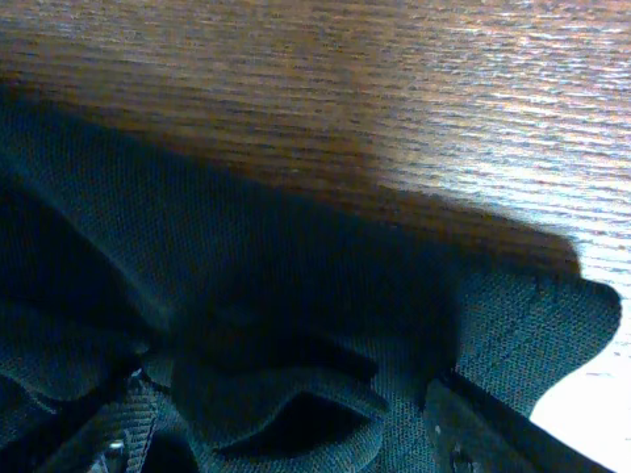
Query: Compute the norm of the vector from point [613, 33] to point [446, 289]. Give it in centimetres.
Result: 5.8
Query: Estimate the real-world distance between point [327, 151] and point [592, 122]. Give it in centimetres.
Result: 5.4
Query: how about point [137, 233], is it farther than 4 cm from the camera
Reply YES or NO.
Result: YES
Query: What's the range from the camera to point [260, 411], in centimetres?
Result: 8.6
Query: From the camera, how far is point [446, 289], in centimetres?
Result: 9.0
